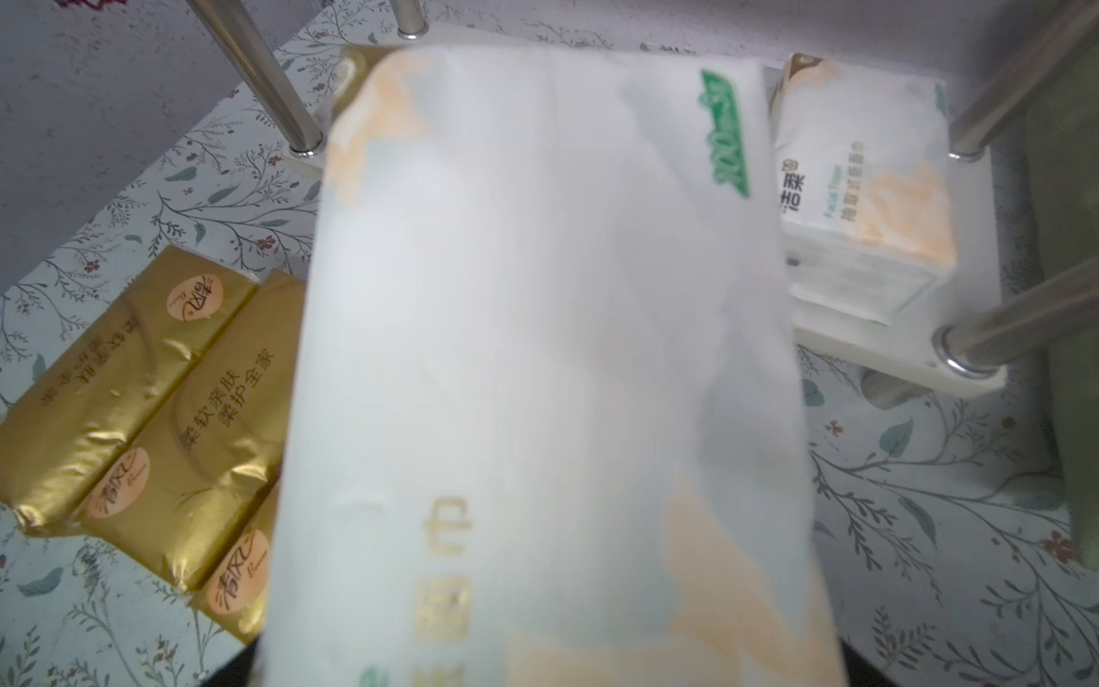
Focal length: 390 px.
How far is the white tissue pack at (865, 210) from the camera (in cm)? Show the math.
Physical size ≈ 13.9 cm
Endpoints: (855, 66), (873, 320)
Size in the image = √((873 - 855)² + (320 - 66)²) = 255 px
Depth = focal length · physical size / size in the image = 390 · 13.9 / 255 = 21.3 cm
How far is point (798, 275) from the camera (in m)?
0.21
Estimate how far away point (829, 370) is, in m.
0.28
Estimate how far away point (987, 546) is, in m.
0.23
